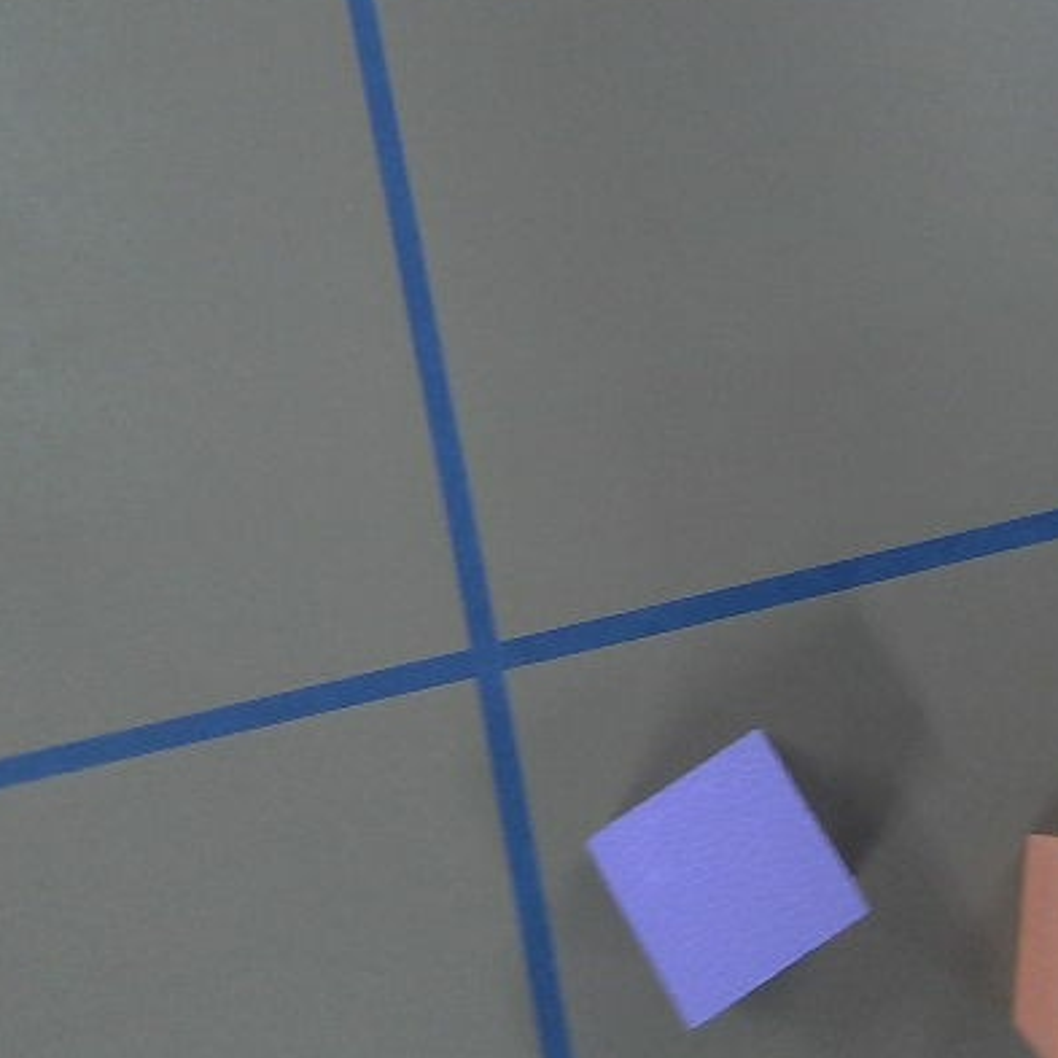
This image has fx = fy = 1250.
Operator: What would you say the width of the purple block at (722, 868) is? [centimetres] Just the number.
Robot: 6.0
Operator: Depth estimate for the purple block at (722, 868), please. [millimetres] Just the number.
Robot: 361
